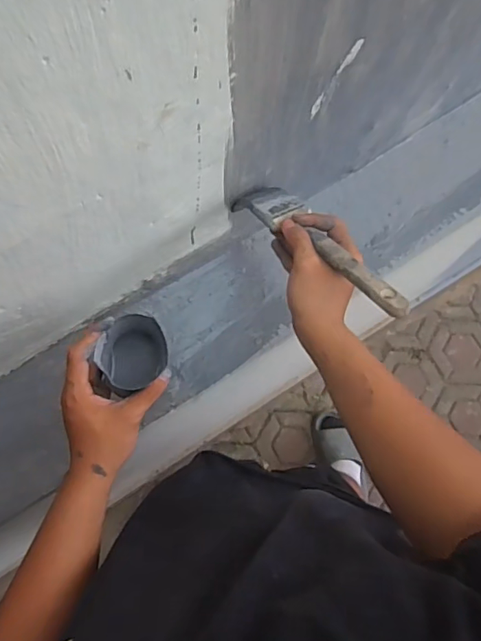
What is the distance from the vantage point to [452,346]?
153.6cm

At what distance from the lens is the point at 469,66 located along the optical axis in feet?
2.213

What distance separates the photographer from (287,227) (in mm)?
529

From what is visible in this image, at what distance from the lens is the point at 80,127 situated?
363 millimetres

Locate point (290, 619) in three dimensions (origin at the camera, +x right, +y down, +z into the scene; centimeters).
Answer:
(2.7, 16.3, 27.9)

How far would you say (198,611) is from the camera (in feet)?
1.046

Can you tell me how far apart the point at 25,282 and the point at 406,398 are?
37.8cm

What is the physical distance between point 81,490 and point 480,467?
352 mm

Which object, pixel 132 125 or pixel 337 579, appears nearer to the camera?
pixel 337 579

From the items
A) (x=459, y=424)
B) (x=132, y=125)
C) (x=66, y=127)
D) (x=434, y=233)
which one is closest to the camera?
(x=66, y=127)

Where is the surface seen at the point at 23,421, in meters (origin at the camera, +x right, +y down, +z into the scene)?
(-0.289, 0.134, 0.684)

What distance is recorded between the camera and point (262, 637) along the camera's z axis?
0.888ft

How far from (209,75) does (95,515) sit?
1.306ft

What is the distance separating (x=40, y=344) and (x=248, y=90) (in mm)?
408

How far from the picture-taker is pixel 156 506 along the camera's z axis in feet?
1.802

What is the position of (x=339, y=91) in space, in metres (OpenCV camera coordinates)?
(0.102, -0.236, 0.529)

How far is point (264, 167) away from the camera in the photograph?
584 mm

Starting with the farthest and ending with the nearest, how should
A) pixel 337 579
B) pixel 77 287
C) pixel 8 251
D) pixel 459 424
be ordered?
1. pixel 459 424
2. pixel 77 287
3. pixel 8 251
4. pixel 337 579

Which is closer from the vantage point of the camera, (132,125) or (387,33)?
(132,125)

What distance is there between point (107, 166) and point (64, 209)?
0.184 feet

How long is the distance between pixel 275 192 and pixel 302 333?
177 millimetres

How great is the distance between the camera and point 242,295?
28.89 inches

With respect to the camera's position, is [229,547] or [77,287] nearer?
[229,547]
